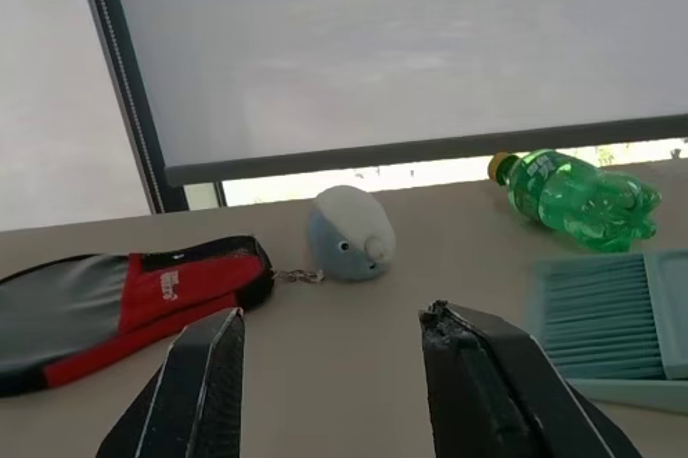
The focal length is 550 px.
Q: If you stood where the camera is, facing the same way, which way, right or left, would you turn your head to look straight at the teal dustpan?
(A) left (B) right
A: (B)
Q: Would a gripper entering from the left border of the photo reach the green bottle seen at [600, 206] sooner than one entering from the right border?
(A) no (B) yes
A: (A)
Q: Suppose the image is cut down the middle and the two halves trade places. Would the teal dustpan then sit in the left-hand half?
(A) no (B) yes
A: (B)
